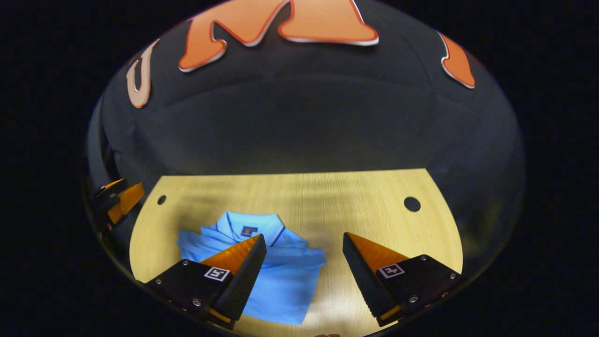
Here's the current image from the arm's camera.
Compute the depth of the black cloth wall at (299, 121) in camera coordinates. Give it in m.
about 0.284 meters

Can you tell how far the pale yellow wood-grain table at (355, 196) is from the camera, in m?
about 0.363 meters

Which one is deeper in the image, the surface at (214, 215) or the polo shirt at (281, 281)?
the surface at (214, 215)

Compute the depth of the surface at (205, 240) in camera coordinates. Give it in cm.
about 25.7 centimeters

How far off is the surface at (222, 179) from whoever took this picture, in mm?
about 446 millimeters

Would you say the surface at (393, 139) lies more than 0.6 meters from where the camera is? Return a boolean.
false

